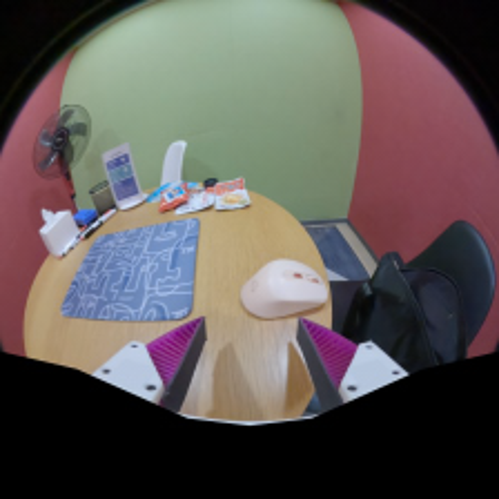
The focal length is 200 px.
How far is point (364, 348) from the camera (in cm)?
9.1
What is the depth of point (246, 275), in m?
0.293
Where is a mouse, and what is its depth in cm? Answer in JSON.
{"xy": [281, 288], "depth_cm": 22.5}
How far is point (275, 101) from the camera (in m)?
0.966
